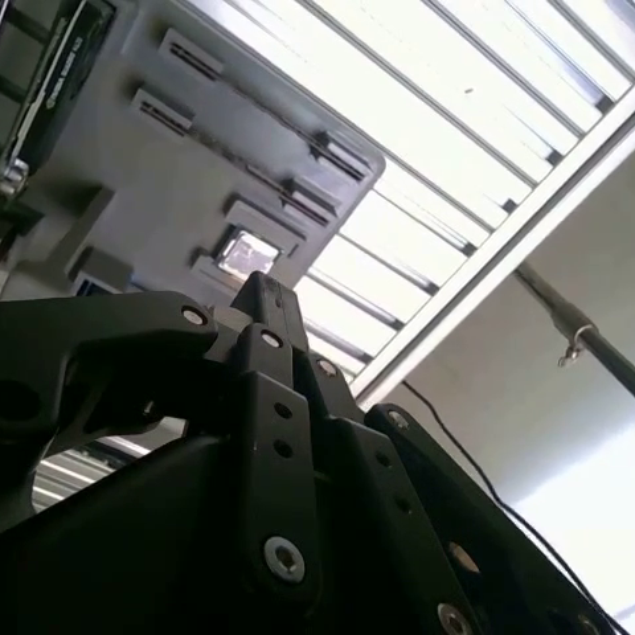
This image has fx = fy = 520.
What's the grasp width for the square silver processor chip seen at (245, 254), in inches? 1.3 in
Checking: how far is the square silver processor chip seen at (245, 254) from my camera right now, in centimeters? 36.2 cm
